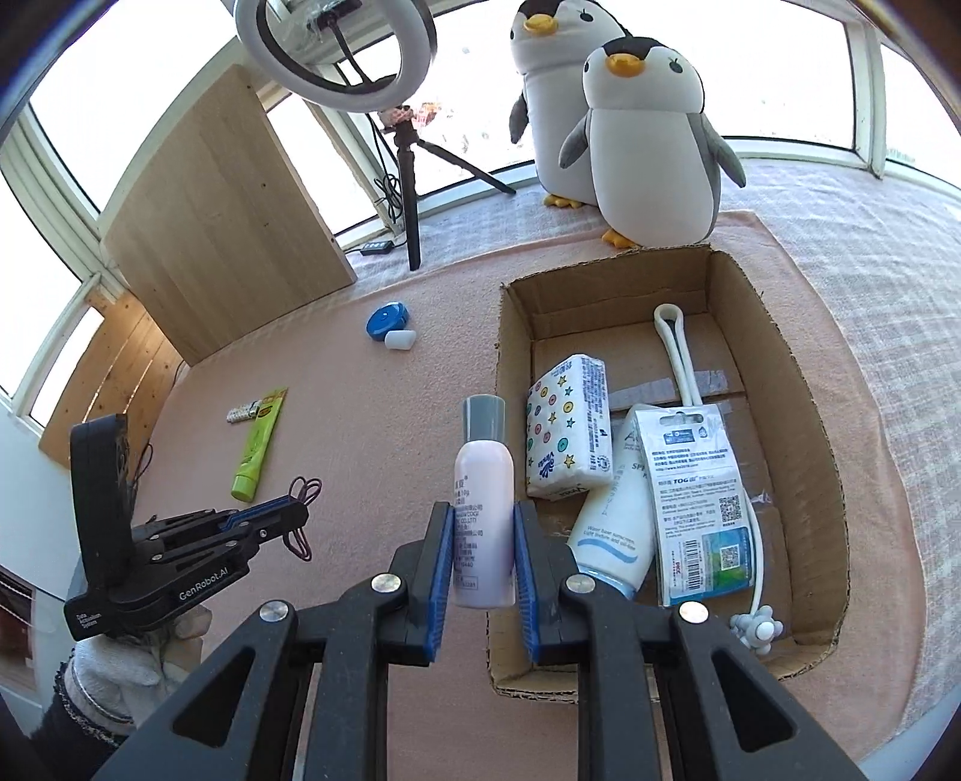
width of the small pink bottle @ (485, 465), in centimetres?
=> 1.9 cm
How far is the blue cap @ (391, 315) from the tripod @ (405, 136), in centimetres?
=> 23.9 cm
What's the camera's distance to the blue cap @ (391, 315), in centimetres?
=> 38.9 cm
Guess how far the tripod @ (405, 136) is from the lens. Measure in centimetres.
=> 35.7 cm
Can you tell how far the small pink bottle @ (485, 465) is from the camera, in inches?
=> 4.7 in
